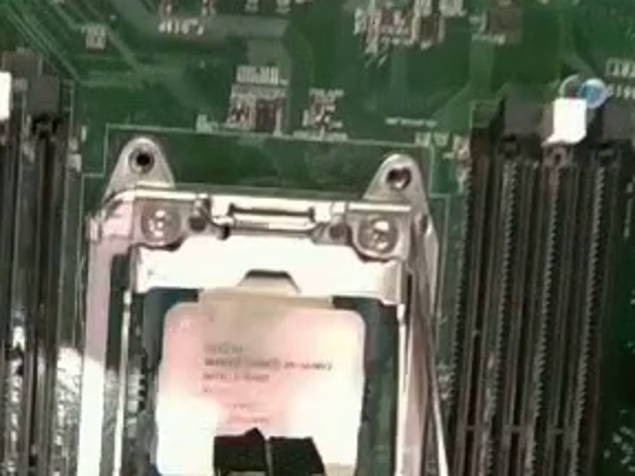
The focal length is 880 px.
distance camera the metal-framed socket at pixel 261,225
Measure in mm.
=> 188 millimeters
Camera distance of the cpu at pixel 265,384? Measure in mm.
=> 191 millimeters
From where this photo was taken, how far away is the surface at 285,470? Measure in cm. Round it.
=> 15 centimeters
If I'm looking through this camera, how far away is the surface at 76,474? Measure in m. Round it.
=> 0.19 meters
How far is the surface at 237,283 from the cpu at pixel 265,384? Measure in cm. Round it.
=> 2 centimeters
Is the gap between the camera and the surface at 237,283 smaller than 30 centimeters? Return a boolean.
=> True
